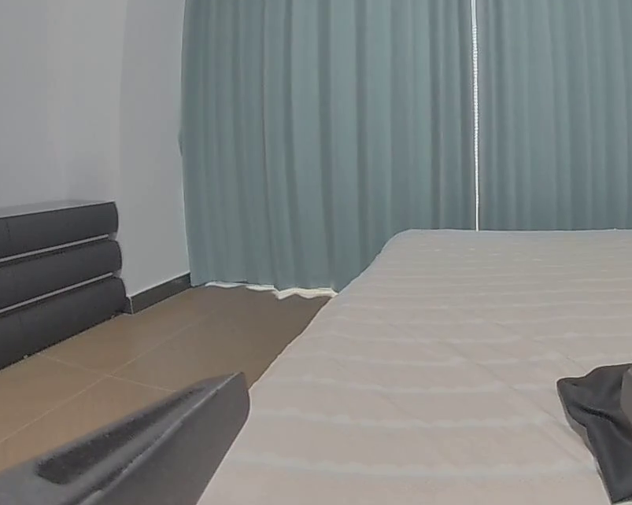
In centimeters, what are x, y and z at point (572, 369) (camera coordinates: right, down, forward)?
(33.9, 17.5, 48.5)

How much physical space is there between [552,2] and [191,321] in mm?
2306

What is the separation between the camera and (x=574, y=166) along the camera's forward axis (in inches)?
65.21

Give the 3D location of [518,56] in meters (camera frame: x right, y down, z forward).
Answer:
(0.928, -0.931, 1.624)

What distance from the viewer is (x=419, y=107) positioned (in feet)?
6.075

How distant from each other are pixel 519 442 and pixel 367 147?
5.789 feet

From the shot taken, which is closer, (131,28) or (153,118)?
(131,28)

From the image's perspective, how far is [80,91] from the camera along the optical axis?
6.334ft

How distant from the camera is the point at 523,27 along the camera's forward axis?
1.581 metres

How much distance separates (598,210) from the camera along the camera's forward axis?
5.454ft

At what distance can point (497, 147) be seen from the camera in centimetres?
176.1

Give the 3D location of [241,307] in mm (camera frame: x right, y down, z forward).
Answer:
(-380, 276, 2138)

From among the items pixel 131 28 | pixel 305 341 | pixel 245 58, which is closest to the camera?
pixel 305 341

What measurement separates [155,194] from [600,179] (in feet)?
7.525

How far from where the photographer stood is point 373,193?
6.637ft

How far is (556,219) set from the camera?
174.2 cm

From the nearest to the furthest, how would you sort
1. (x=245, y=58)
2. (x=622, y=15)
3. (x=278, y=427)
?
(x=278, y=427) → (x=622, y=15) → (x=245, y=58)

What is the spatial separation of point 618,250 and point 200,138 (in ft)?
6.937

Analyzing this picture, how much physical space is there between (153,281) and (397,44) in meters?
1.766

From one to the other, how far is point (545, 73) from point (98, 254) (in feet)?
7.465

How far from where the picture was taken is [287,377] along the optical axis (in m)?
0.568

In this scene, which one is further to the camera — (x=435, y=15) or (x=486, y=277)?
(x=435, y=15)

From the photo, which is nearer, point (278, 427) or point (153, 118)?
point (278, 427)
